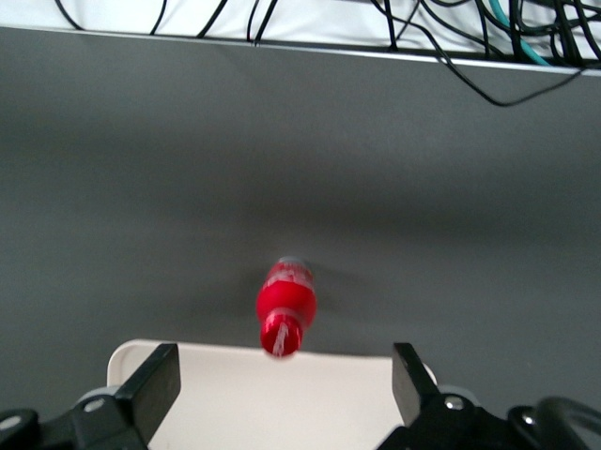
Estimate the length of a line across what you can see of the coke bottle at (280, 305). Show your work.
True size ~ 5.0 cm
Opposite edges: (258, 294), (312, 322)
Size in the image = sqrt((312 - 258)**2 + (322 - 294)**2) = 61 px
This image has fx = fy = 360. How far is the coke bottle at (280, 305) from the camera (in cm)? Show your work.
Distance from the camera = focal length * true size / size in the image = 360 * 5.0 / 61 = 29.5 cm
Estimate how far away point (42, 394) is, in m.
0.42
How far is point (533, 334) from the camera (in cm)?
42.6
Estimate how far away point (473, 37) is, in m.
0.40
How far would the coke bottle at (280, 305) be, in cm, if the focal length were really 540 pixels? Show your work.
Distance from the camera = focal length * true size / size in the image = 540 * 5.0 / 61 = 44.3 cm
